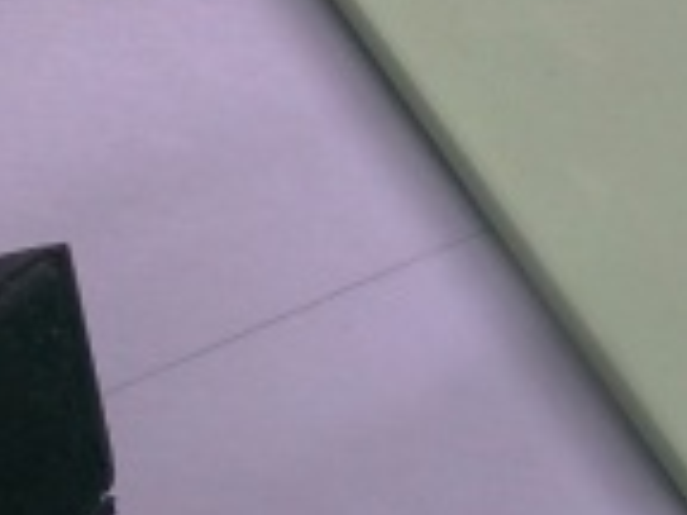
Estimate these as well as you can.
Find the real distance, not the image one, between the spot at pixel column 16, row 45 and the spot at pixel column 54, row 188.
3.6 centimetres

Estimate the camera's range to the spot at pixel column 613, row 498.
18.7 centimetres

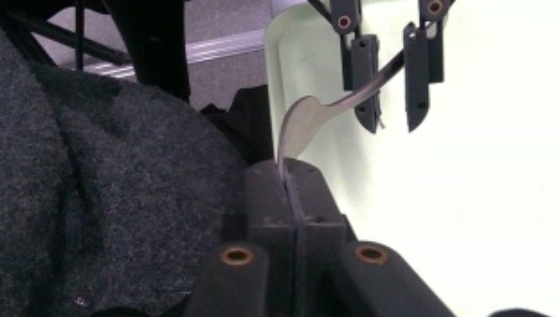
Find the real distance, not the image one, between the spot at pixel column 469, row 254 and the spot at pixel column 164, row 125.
20.9 centimetres

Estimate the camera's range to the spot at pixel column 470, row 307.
18.7 centimetres

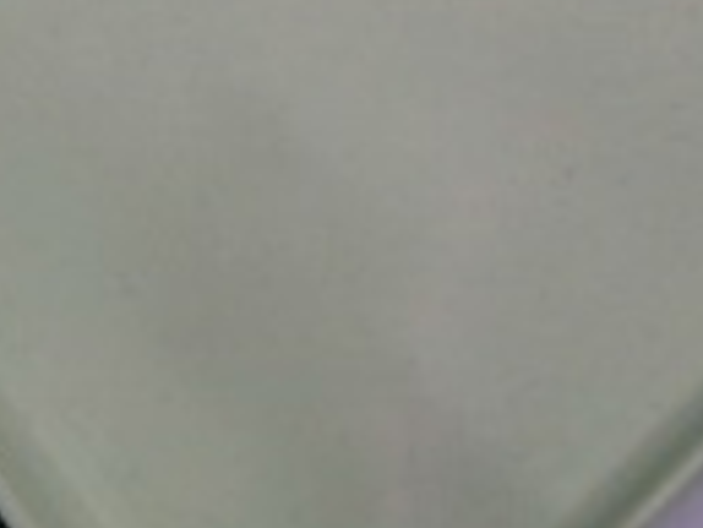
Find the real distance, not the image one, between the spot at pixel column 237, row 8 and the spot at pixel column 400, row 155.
4.3 centimetres

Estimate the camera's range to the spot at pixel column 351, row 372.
18.4 centimetres

